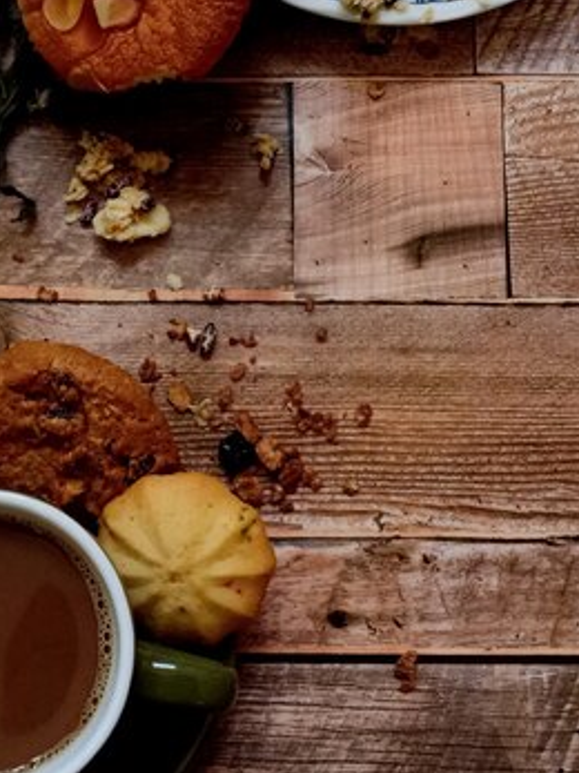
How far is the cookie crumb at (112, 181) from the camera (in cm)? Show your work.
Endpoints: (114, 135), (114, 244)
Physical size ≈ 3.3 cm
Apparent size = 244 - 135 = 109 px
Focal length ≈ 1330 px
Depth = focal length * physical size / apparent size = 1330 * 3.3 / 109 = 40.3 cm
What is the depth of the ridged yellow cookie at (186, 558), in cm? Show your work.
Endpoints: (99, 544), (272, 544)
Physical size ≈ 4.6 cm
Apparent size = 272 - 99 = 173 px
Depth = focal length * physical size / apparent size = 1330 * 4.6 / 173 = 35.4 cm
